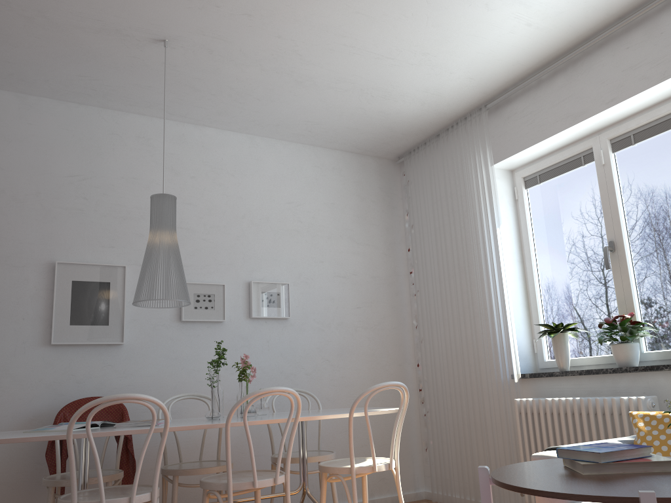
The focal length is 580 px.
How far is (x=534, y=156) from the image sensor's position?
4.15m

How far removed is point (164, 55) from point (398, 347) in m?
2.86

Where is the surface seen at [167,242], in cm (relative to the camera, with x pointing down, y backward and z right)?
(-10, -302, -87)

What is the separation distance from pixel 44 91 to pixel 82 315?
59.1 inches

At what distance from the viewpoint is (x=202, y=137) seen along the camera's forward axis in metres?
4.41

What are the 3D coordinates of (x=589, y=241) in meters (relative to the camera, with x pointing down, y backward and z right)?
(-0.13, -3.81, 1.67)

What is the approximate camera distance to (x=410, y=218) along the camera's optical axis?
4.97 m

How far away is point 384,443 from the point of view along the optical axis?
15.1 ft

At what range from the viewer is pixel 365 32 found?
3.37 m

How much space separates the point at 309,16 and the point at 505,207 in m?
2.01

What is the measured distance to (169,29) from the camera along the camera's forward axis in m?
3.25

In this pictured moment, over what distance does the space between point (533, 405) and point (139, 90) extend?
323 centimetres

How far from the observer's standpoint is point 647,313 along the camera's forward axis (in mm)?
3439

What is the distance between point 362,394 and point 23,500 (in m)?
2.14

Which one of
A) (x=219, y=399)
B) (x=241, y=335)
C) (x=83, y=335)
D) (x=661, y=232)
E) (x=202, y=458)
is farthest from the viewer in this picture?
(x=241, y=335)

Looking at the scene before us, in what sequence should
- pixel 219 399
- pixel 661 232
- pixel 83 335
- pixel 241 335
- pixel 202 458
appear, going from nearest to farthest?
pixel 219 399 → pixel 661 232 → pixel 83 335 → pixel 202 458 → pixel 241 335

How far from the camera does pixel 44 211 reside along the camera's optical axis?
12.3ft

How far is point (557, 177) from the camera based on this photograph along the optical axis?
4071 millimetres

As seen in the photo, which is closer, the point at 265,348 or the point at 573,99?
the point at 573,99

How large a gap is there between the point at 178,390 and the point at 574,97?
127 inches

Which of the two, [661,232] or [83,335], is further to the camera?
[83,335]

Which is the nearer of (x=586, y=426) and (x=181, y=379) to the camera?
(x=586, y=426)

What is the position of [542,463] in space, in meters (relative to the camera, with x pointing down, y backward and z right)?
(0.54, -1.55, 0.55)
